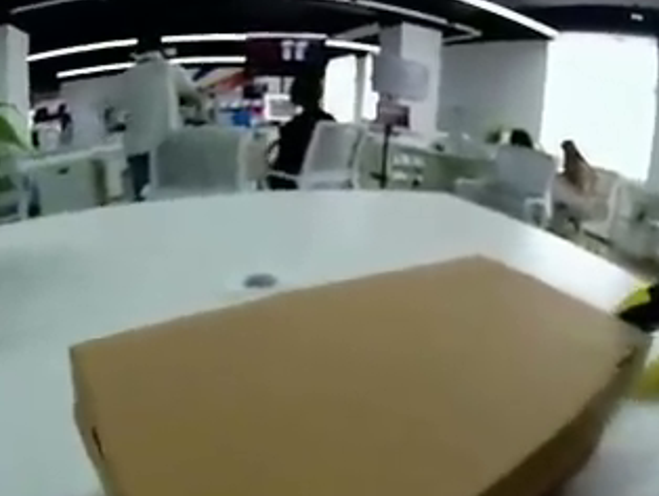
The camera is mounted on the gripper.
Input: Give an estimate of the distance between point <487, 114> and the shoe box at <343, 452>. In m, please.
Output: It comes to 6.03 m.
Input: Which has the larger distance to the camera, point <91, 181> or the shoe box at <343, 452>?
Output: Farther: point <91, 181>
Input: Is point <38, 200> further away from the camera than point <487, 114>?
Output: No.
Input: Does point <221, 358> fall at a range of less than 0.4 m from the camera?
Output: Yes.
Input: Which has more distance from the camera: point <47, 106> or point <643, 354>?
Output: point <47, 106>
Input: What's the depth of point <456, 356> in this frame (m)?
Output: About 0.18 m.
